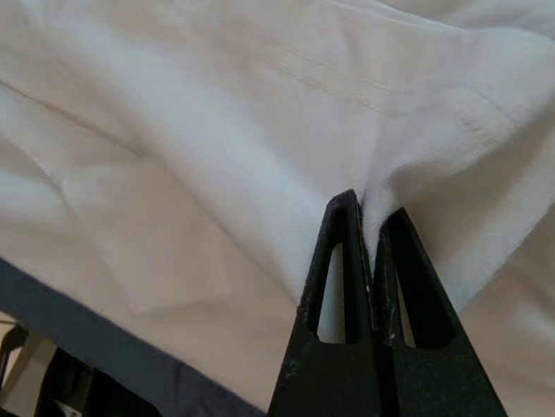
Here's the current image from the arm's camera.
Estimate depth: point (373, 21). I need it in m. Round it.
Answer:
0.14 m
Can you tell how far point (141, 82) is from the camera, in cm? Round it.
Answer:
18 cm
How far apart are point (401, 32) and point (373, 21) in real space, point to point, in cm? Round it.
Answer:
1 cm
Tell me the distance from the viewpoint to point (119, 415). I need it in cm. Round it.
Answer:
71 cm
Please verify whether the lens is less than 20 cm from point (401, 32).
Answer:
yes
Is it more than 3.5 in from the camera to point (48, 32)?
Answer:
yes
